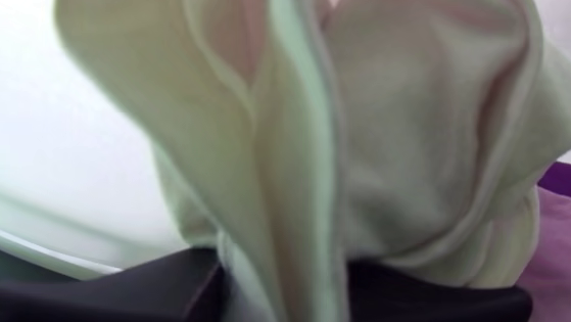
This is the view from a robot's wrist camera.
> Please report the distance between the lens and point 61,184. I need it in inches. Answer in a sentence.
Point 61,184 appears at a camera distance of 21.0 inches.
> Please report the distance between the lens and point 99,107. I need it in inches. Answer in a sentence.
Point 99,107 appears at a camera distance of 13.3 inches.
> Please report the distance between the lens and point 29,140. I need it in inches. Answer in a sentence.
Point 29,140 appears at a camera distance of 16.2 inches.
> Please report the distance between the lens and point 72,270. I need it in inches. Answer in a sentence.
Point 72,270 appears at a camera distance of 52.2 inches.
